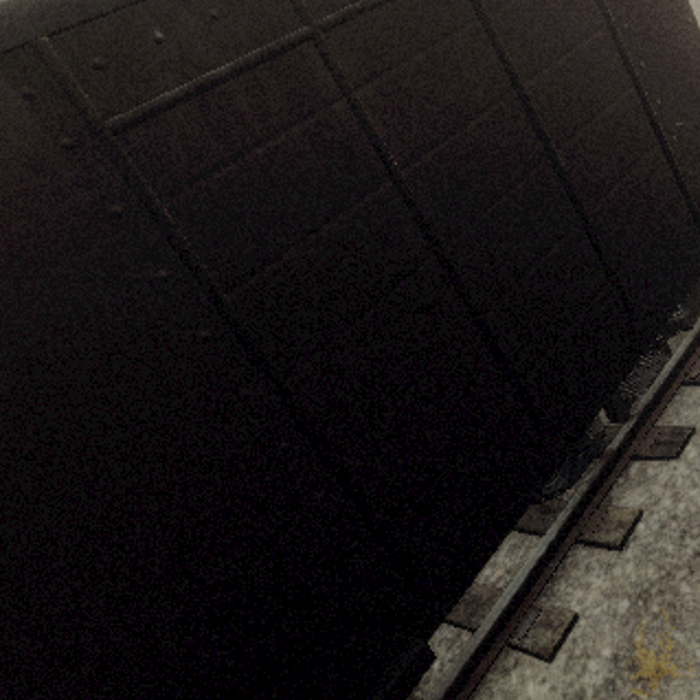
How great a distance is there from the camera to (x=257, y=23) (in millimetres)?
3620

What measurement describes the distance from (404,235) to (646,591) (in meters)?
3.07

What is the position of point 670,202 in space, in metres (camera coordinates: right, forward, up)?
(2.66, 5.55, 1.22)

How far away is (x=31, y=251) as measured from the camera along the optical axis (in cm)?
296

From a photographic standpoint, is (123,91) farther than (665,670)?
No

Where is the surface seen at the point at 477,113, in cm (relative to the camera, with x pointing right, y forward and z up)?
(83, 442, 153)

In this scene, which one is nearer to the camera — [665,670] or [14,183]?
[14,183]

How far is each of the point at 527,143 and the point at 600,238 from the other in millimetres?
927

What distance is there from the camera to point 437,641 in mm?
5585

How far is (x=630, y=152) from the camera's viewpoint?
5303 mm

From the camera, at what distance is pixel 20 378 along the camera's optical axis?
2908 mm

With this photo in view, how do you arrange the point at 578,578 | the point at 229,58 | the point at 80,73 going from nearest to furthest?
the point at 80,73 < the point at 229,58 < the point at 578,578

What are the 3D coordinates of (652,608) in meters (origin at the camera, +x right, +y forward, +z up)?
(2.10, 4.72, -1.78)

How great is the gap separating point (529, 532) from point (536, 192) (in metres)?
2.98

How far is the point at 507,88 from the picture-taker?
460 cm

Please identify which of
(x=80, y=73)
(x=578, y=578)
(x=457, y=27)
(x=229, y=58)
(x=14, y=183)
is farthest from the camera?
(x=578, y=578)

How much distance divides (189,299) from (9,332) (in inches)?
29.6

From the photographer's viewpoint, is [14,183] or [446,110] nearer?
[14,183]

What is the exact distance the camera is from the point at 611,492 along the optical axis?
19.3ft

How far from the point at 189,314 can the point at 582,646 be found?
11.4ft

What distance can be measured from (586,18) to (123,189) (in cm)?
385

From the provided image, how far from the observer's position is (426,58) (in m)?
4.22

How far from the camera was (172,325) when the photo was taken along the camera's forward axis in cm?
324
